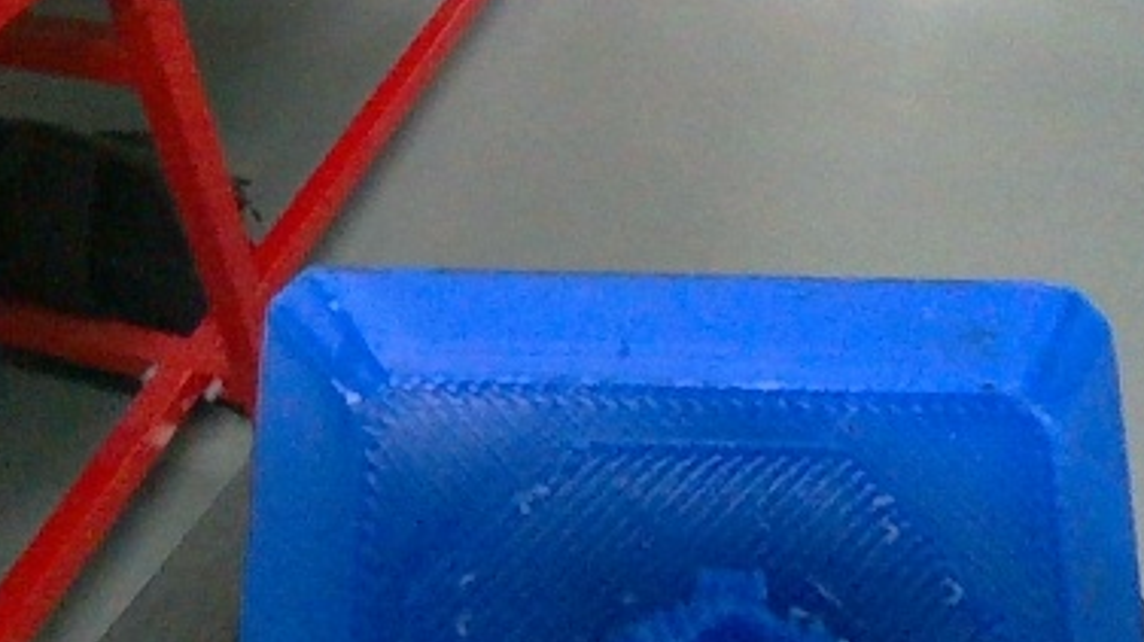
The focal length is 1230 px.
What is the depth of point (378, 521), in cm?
6.2
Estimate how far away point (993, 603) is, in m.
0.061
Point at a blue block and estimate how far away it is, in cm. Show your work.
Pixel: (634, 555)
Opposite edges: (251, 556), (1133, 556)
Span in the image = 1133 - 251 = 882 px
Physical span ≈ 4.6 cm
Distance = focal length * physical span / span in the image = 1230 * 4.6 / 882 = 6.4 cm
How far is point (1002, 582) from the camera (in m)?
0.061
